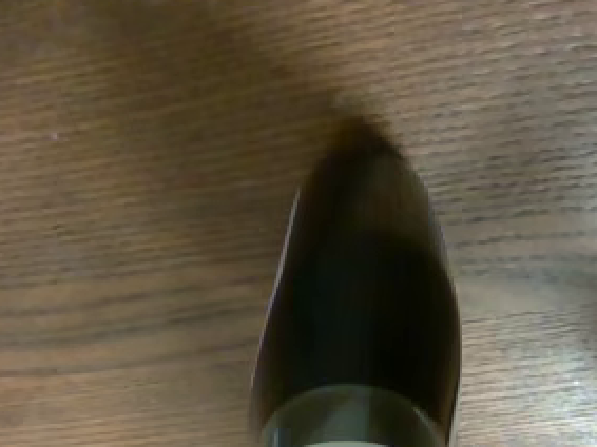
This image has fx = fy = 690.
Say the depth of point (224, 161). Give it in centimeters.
16.8
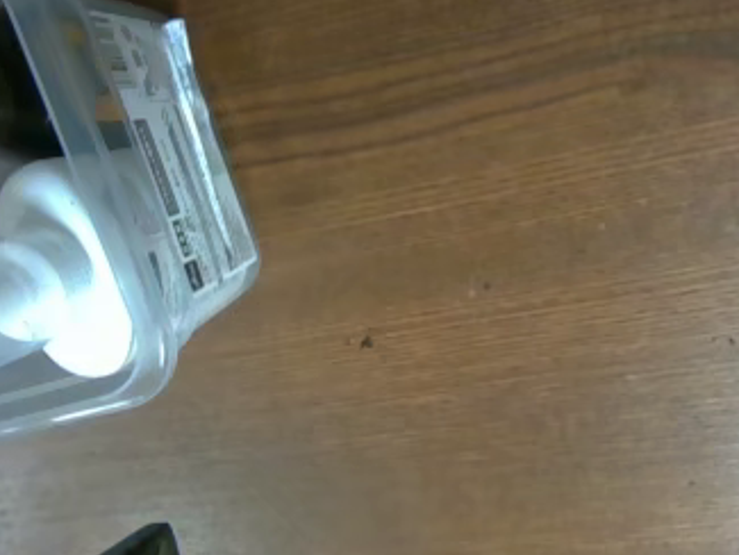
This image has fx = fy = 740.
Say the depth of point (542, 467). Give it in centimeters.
29.7
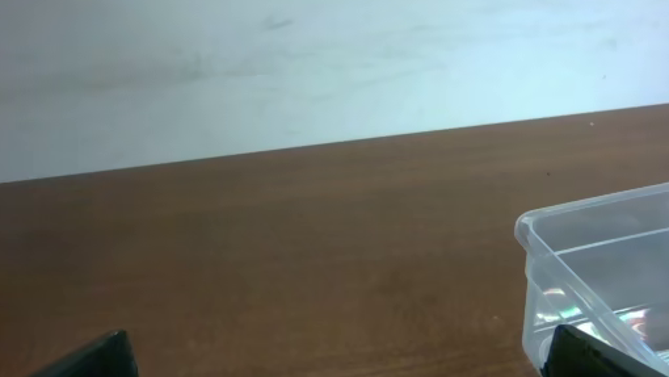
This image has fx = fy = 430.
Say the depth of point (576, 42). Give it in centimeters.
57.4
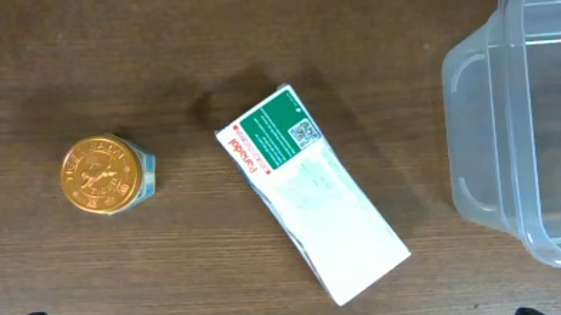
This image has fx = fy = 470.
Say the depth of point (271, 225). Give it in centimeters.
29.1
